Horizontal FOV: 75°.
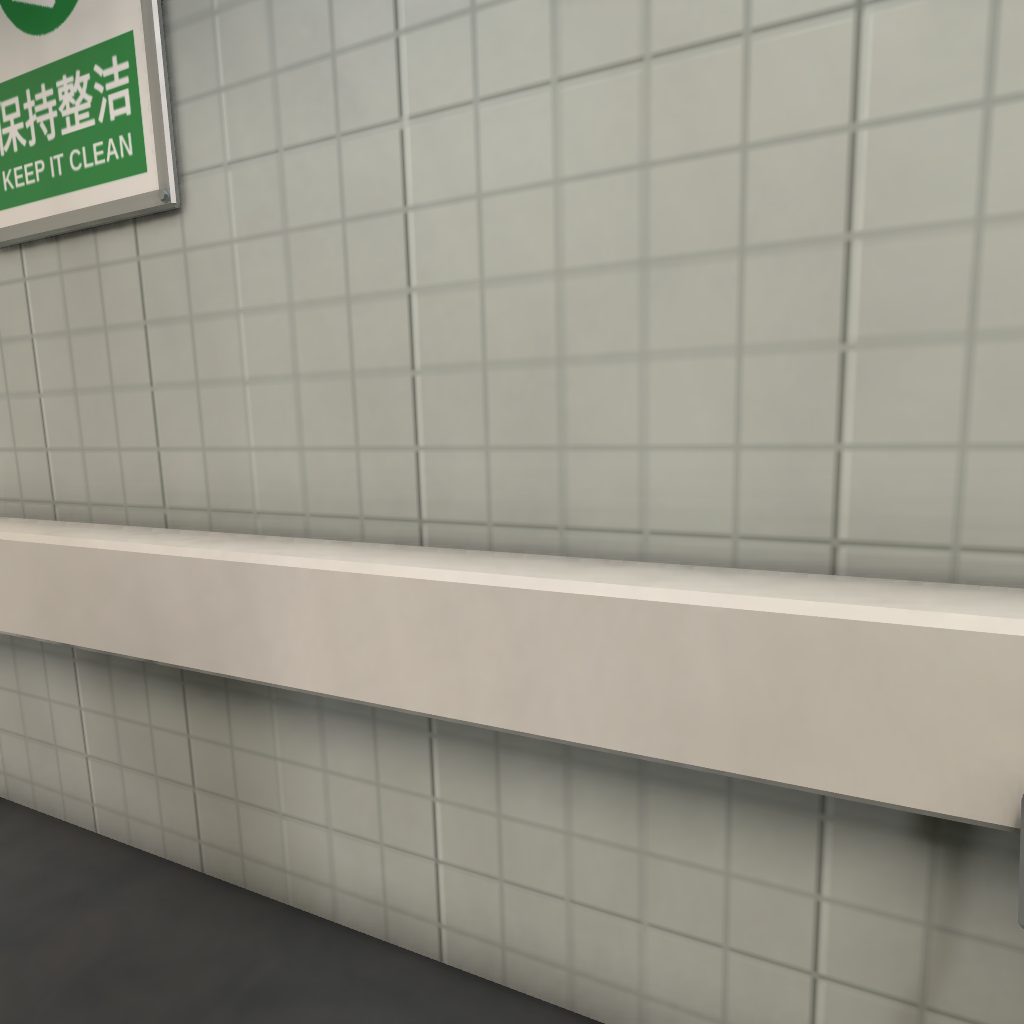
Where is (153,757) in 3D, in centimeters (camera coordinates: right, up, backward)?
(-24.9, -17.0, -45.8)

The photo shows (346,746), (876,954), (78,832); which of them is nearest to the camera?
(876,954)

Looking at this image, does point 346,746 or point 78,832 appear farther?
point 78,832

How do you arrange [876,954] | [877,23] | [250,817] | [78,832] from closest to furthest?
[877,23] → [876,954] → [250,817] → [78,832]

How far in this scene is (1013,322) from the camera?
8.83 inches

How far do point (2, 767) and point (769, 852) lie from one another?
0.60 m

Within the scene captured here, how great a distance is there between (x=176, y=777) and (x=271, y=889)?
0.327ft

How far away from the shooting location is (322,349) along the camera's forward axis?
1.140 feet

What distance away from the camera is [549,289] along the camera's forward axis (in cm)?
29.1

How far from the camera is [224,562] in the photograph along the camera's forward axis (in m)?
0.34

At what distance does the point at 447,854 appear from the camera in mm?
361

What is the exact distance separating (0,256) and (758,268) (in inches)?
19.32

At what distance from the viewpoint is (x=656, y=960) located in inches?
12.46

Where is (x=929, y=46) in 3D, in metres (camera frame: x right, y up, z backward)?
(0.141, 0.157, -0.223)

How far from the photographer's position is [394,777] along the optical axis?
1.211 ft

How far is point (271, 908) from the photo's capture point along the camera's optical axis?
1.374ft

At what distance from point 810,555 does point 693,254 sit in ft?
0.42

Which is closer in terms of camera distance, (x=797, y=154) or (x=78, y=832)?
(x=797, y=154)

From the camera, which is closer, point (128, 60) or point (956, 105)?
point (956, 105)

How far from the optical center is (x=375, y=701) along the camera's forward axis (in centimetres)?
30.8

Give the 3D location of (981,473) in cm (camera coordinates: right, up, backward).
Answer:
(16.6, 1.4, -23.4)

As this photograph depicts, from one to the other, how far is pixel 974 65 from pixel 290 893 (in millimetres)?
528

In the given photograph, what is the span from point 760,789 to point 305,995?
26.9 cm
